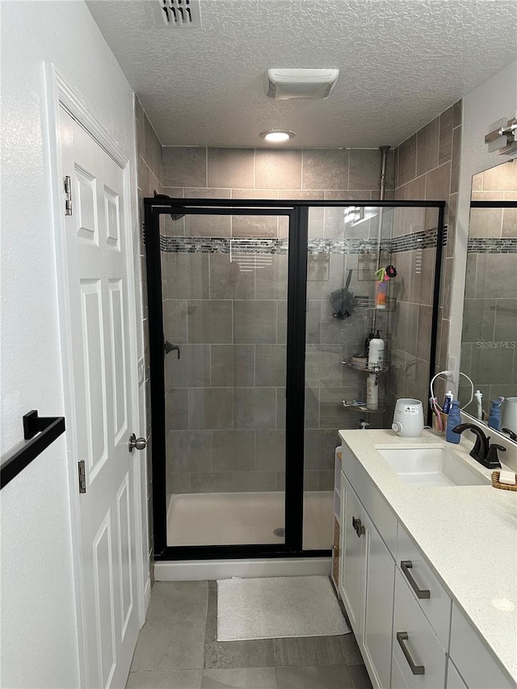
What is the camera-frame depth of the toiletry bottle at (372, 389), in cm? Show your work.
Edge pixels: (372, 373), (372, 410)
Physical size across the line of sight ≈ 20.4 cm
Size in pixels = 410 - 373 = 37 px
Focal length ≈ 480 px
Depth = focal length · physical size / size in pixels = 480 · 20.4 / 37 = 264.6 cm
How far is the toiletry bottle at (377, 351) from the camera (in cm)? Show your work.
Edge pixels: (377, 332), (375, 370)
Physical size across the line of sight ≈ 20.8 cm
Size in pixels = √((377 - 375)² + (370 - 332)²) = 38 px
Depth = focal length · physical size / size in pixels = 480 · 20.8 / 38 = 262.7 cm
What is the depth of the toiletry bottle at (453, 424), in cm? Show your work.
Edge pixels: (454, 400), (452, 443)
Physical size across the line of sight ≈ 18.9 cm
Size in pixels = √((454 - 452)² + (443 - 400)²) = 43 px
Depth = focal length · physical size / size in pixels = 480 · 18.9 / 43 = 211.0 cm
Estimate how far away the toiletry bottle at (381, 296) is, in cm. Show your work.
Edge pixels: (382, 280), (380, 309)
Physical size across the line of sight ≈ 15.2 cm
Size in pixels = √((382 - 380)² + (309 - 280)²) = 29 px
Depth = focal length · physical size / size in pixels = 480 · 15.2 / 29 = 251.6 cm
